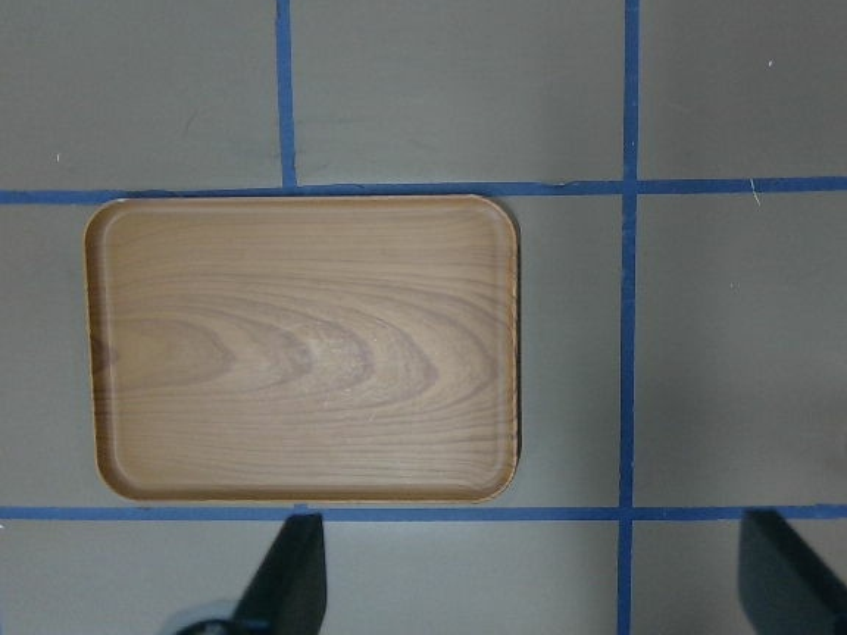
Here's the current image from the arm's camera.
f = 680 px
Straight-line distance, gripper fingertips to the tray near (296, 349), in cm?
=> 37.1 cm in a straight line.
